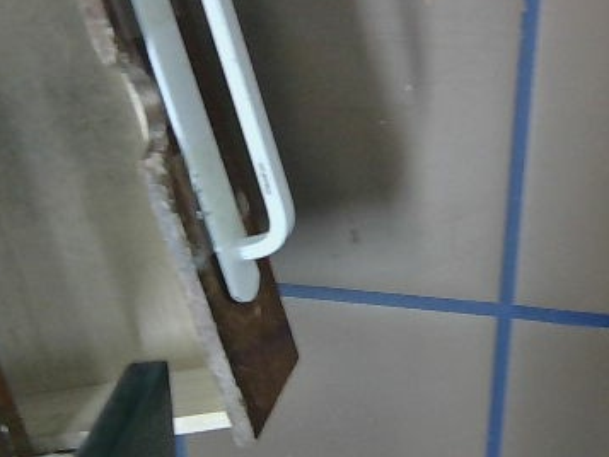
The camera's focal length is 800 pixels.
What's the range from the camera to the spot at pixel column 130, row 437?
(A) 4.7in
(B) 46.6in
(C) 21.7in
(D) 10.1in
A
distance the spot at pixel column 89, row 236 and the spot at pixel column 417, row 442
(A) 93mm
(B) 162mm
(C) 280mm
C
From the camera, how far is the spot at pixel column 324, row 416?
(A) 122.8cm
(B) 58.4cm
B
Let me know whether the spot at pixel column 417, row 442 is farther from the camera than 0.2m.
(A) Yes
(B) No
A
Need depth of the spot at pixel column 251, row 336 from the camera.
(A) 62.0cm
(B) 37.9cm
B
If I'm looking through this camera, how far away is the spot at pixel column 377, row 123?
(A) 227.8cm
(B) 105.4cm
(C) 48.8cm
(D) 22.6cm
C
